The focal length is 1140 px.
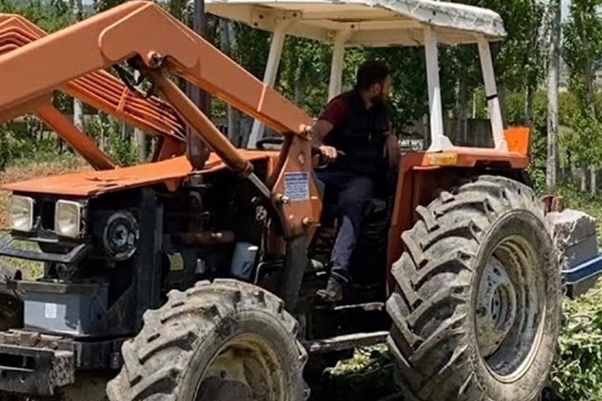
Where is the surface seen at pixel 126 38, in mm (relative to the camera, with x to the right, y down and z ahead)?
(-788, -733, 5186)

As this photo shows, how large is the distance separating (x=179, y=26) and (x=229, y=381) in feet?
5.53

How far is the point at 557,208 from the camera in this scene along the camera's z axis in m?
8.41

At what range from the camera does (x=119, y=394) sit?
15.9ft

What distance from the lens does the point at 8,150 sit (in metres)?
21.5

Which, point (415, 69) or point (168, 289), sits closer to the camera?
point (168, 289)

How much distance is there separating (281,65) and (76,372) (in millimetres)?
2818

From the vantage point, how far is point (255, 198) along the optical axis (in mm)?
6108

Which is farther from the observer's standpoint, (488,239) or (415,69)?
(415,69)

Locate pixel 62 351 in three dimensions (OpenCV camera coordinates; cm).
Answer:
(-109, 69, 533)

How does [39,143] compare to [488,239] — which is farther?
[39,143]

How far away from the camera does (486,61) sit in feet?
25.2

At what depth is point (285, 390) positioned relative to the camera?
545cm

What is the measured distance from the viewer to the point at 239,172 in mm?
5904

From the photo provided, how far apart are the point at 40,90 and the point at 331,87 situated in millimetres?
3273

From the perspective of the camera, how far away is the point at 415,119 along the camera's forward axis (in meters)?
8.40

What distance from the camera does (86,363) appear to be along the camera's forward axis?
17.6ft

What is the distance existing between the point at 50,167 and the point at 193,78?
27713mm

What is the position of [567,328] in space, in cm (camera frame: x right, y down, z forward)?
(221, 106, 943)

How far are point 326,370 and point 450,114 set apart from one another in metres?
5.18

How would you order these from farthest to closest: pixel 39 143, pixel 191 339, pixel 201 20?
1. pixel 39 143
2. pixel 201 20
3. pixel 191 339

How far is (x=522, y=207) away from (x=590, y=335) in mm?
2593

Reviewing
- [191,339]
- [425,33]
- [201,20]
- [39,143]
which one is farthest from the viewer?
[39,143]
